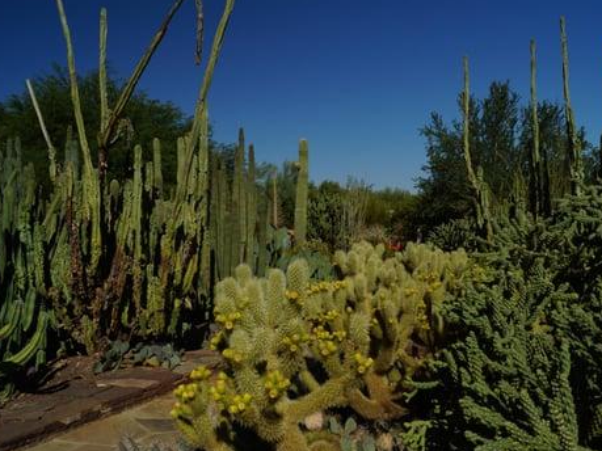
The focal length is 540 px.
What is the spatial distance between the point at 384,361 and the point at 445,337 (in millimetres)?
318

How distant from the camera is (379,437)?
248 centimetres

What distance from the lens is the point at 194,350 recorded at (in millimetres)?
4599

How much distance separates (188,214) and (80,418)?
1677 millimetres

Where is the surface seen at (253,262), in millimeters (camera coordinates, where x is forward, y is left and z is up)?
(5337, 454, -363)

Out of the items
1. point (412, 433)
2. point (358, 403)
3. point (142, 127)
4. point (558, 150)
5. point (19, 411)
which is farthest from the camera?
point (142, 127)

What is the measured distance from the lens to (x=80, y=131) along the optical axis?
12.9 feet

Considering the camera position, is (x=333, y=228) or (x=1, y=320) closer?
(x=1, y=320)

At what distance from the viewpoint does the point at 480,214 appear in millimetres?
4281

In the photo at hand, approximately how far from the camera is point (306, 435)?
210cm

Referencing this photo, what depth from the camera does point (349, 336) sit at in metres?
2.50

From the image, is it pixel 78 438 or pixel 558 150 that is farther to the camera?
pixel 558 150

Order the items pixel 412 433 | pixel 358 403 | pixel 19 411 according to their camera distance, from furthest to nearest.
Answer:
pixel 19 411
pixel 358 403
pixel 412 433

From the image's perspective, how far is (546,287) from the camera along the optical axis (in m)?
2.04

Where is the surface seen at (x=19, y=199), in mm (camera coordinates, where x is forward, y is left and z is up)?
(3909, 1956, 180)

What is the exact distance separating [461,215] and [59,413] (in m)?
11.8

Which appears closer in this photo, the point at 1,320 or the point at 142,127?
the point at 1,320

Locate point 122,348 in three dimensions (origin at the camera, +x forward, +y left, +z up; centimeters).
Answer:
(400, 127, -88)

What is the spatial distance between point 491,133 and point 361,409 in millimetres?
12827

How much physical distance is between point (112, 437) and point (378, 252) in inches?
82.4

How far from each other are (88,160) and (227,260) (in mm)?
1628

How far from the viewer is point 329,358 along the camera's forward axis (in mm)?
2171

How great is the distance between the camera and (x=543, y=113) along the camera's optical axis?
12556 mm
